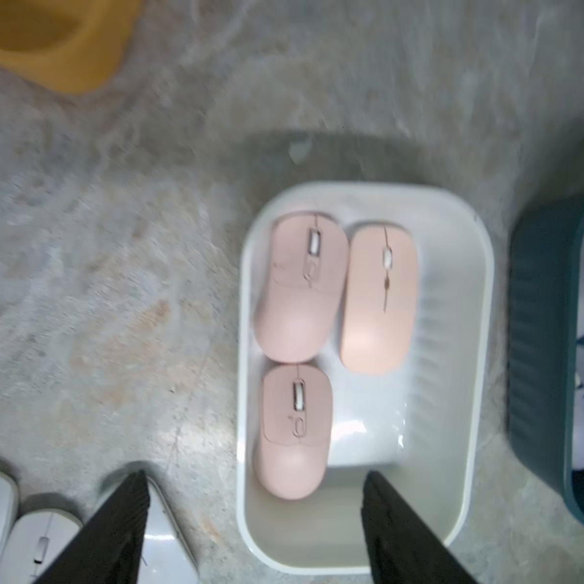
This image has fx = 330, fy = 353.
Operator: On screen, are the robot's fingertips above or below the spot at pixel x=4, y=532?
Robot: The robot's fingertips appear above the spot at pixel x=4, y=532 in the picture.
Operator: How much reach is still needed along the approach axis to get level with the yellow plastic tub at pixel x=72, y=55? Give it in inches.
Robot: Estimated 6.4 inches.
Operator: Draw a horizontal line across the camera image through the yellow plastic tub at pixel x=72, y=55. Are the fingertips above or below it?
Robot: The fingertips appear below the yellow plastic tub at pixel x=72, y=55 in the camera image.
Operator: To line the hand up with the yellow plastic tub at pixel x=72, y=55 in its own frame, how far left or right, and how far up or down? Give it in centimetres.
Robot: Move the gripper 10.3 centimetres left and 11.9 centimetres up.
